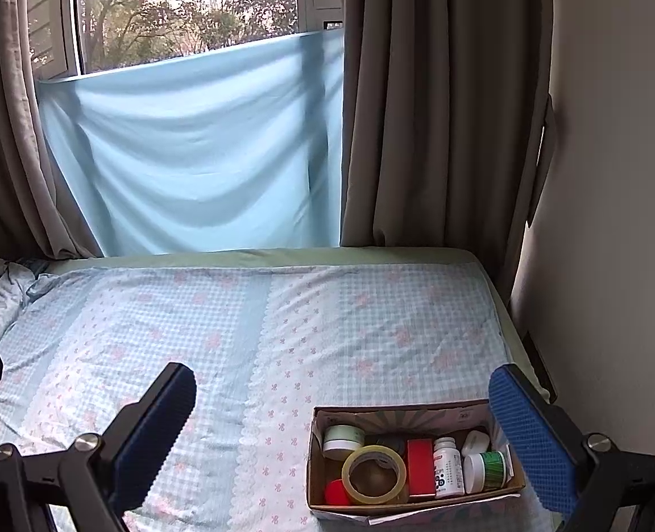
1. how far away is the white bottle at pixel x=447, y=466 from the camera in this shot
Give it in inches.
17.8 in
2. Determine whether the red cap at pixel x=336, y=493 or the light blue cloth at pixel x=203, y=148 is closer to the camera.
The red cap
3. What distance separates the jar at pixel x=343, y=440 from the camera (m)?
0.487 m
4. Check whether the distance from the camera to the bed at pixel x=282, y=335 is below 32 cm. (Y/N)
N
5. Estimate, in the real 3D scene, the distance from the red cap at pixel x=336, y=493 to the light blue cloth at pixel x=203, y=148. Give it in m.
1.007 m
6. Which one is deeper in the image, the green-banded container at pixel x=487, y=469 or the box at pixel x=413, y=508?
The green-banded container
